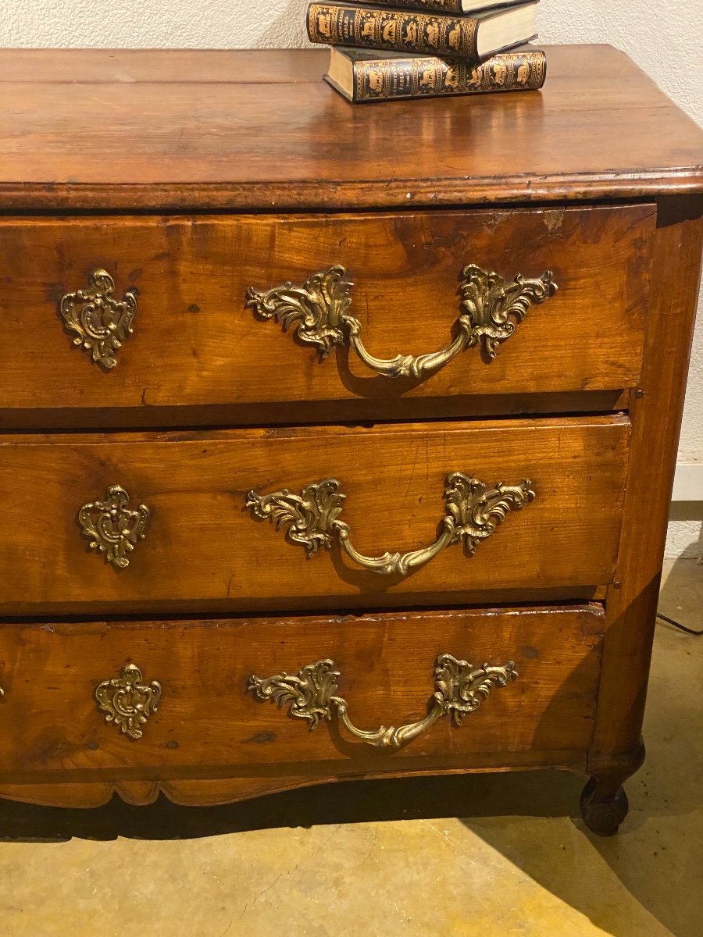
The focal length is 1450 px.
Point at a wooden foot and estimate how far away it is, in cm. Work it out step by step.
Location: (604, 806)
Endpoints: (599, 778), (608, 835)
Size in the image = sqrt((608 - 599)**2 + (835 - 778)**2) = 58 px
Physical size ~ 6.1 cm
Depth = focal length * physical size / size in the image = 1450 * 6.1 / 58 = 152.5 cm
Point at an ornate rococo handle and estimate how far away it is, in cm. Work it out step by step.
Location: (345, 328)
Endpoints: (258, 314), (553, 294)
Size in the image = sqrt((553 - 258)**2 + (314 - 294)**2) = 296 px
Physical size ~ 25.2 cm
Depth = focal length * physical size / size in the image = 1450 * 25.2 / 296 = 123.4 cm
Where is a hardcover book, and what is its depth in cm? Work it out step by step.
Location: (431, 74)
Endpoints: (324, 76), (545, 72)
Size in the image = sqrt((545 - 324)**2 + (76 - 72)**2) = 221 px
Physical size ~ 21.3 cm
Depth = focal length * physical size / size in the image = 1450 * 21.3 / 221 = 139.8 cm
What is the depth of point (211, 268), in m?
1.218
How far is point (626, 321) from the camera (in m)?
1.258
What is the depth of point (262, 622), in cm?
138.1
